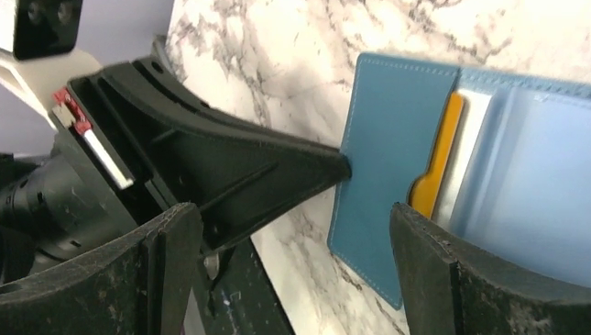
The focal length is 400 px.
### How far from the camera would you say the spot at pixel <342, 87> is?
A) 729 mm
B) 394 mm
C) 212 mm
C

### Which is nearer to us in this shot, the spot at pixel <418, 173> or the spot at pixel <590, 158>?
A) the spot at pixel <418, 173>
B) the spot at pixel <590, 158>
B

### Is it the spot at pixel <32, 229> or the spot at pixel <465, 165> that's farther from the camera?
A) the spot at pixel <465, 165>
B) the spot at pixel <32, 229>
B

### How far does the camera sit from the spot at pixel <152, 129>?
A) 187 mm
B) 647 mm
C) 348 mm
A

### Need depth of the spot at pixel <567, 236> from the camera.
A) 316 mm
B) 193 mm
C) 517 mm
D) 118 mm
D

